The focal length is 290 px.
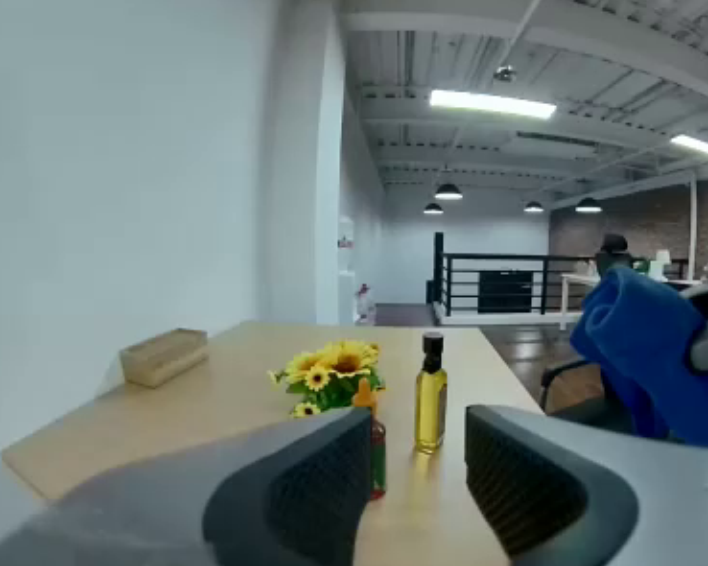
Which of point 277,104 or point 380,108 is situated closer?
point 277,104

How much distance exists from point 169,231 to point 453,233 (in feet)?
14.527

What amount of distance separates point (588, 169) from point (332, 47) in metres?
4.575

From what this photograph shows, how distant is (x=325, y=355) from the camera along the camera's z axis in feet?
1.687

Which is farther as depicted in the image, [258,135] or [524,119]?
[524,119]

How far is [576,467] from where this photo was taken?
5.3 centimetres

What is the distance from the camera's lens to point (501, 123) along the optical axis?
3.066m

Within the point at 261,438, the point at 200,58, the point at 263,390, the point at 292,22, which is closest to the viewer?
the point at 261,438

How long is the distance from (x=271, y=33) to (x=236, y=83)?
1.607ft

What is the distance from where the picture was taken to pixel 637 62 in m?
1.168

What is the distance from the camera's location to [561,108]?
8.881 ft

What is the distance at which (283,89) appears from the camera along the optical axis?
143.1 centimetres

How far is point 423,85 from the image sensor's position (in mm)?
2935

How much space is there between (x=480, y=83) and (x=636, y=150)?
2.750 m

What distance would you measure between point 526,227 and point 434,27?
3.745 m

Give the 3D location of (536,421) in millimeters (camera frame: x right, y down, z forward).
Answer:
(58, 48, 80)

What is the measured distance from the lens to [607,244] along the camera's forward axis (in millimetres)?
2185

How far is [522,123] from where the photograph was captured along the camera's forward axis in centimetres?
299.5

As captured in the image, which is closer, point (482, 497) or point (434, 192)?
point (482, 497)

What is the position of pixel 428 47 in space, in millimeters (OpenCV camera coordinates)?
(635, -2264, 2200)

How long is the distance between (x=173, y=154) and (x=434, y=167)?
14.260 ft

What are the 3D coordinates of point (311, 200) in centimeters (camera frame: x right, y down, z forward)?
(-22.8, -42.8, 149.5)

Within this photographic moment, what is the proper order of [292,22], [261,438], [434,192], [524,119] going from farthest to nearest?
[434,192], [524,119], [292,22], [261,438]
